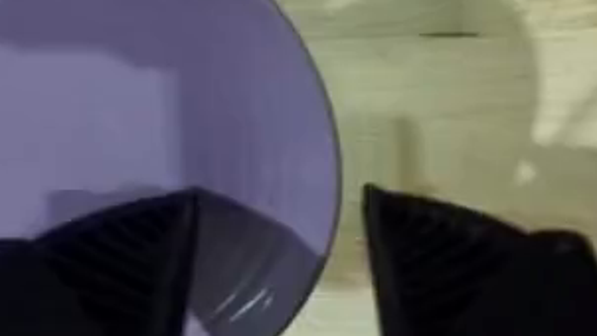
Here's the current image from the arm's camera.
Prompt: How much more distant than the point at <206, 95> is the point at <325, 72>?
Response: 21.2 cm

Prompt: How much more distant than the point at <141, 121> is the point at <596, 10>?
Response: 14.5 cm

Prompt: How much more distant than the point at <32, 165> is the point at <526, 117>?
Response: 15.0 cm

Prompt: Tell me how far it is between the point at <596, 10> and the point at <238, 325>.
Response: 24.9 cm

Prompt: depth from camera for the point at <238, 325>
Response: 20.7 cm

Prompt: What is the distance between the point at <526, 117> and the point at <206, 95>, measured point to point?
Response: 22.0 cm

